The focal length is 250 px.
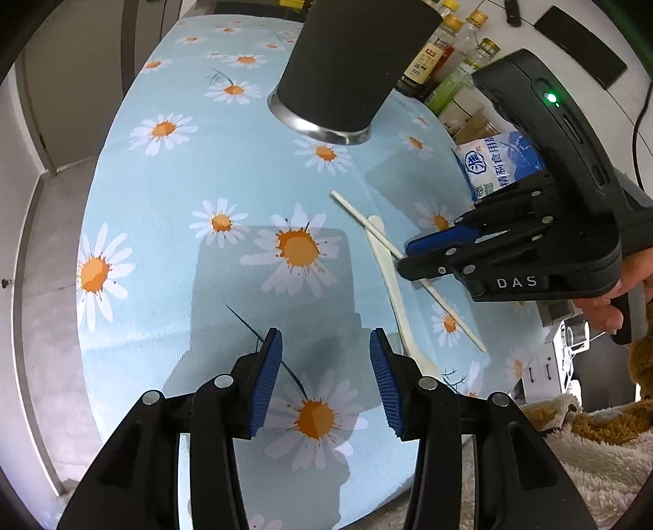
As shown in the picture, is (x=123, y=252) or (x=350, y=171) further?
(x=350, y=171)

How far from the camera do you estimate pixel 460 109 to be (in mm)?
311

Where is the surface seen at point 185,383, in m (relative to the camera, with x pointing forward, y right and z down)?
(0.106, -0.074, 0.057)

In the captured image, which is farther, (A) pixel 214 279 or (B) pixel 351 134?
(B) pixel 351 134

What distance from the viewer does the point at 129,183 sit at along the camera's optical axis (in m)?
0.130

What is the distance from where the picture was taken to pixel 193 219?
5.56 inches

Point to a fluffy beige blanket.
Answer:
(591, 448)

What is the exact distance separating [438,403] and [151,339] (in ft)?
0.443

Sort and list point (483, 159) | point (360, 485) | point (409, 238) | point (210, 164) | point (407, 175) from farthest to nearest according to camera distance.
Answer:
point (483, 159)
point (407, 175)
point (409, 238)
point (210, 164)
point (360, 485)

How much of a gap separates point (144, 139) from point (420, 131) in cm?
35.0

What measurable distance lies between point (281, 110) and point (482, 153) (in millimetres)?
286

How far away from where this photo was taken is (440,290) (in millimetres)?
198

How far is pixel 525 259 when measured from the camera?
84 mm

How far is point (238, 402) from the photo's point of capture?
7.1 centimetres

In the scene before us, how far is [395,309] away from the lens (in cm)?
17.1

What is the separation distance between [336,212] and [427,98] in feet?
1.268

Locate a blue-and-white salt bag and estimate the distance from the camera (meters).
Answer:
(494, 162), 0.287 meters

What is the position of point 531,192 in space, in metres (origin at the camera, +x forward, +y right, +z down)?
(0.119, 0.133, -0.052)

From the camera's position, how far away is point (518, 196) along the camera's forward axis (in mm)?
129
